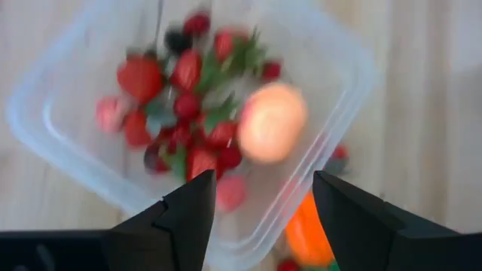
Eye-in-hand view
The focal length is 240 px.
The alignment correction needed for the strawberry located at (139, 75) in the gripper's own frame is 8.7 centimetres left and 3.8 centimetres up.
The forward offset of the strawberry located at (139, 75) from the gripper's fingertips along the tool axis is 8.8 centimetres.
